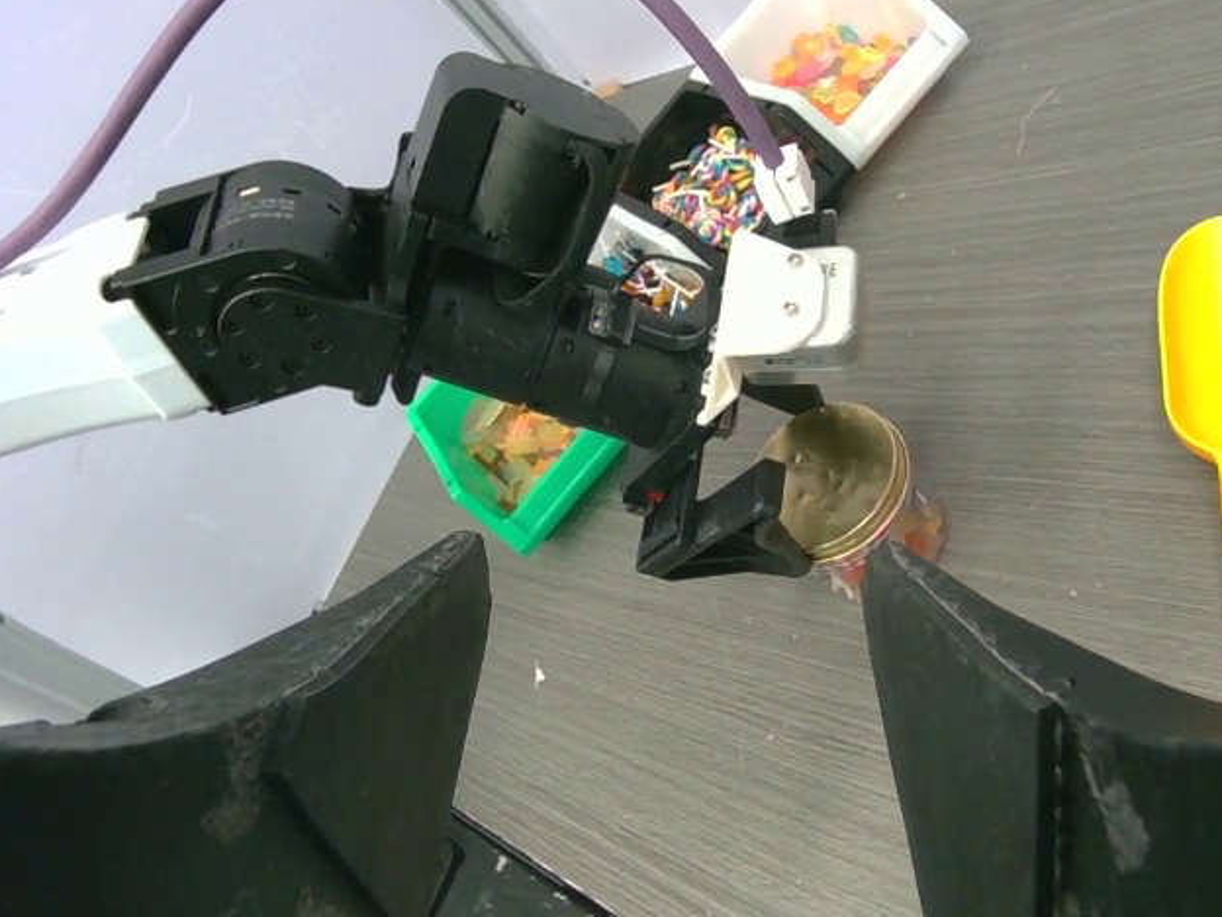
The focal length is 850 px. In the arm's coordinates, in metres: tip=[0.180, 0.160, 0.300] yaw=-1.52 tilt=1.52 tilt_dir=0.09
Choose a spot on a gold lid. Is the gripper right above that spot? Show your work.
Gold lid: pixel (843, 451)
Spot straight below the gripper: (1097, 850)
Error right in the image ~ -0.054 m
Error up in the image ~ 0.178 m
Image right, in the arm's axes = (cos(yaw), sin(yaw)) = (cos(-1.52), sin(-1.52)) = (0.051, -0.999)
Image up, in the arm's axes = (-sin(yaw), cos(yaw)) = (0.999, 0.051)
Move = error right * image right + error up * image up = -0.054 * (0.051, -0.999) + 0.178 * (0.999, 0.051) = (0.175, 0.063) m
Target = tip + move = (0.180, 0.160) + (0.175, 0.063) = (0.355, 0.223) m
Distance to move = sqrt(0.175**2 + 0.063**2) = 0.186 m
Lined up (within 0.02 m)? 0.186 >= 0.02, so no
